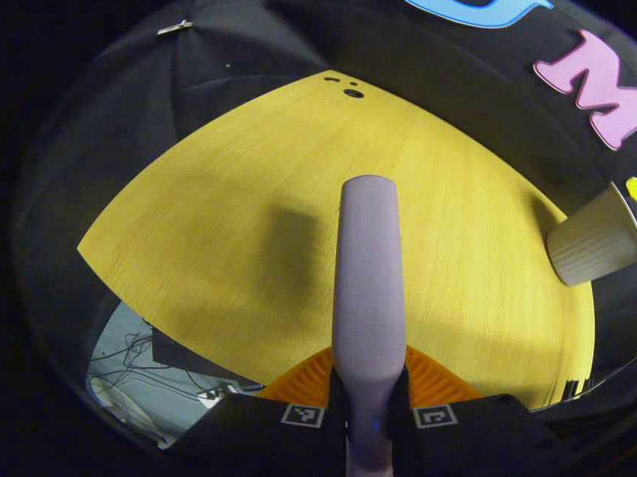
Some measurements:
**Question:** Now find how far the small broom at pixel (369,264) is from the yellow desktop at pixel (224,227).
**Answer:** 18.5 cm

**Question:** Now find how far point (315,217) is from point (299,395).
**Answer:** 22.1 cm

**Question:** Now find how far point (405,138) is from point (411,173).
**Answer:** 11.8 cm

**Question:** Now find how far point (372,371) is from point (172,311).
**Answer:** 19.5 cm

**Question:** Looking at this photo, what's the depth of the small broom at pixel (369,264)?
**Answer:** 11.7 cm

